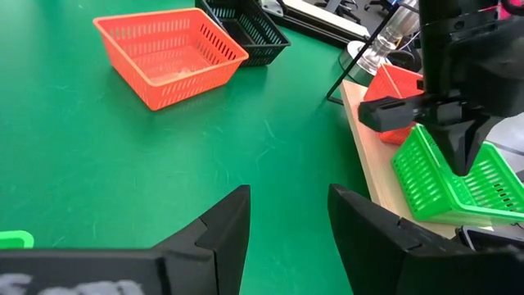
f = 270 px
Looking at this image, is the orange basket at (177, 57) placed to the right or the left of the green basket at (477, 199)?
left
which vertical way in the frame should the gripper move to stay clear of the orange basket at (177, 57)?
down
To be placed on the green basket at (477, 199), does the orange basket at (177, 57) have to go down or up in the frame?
down
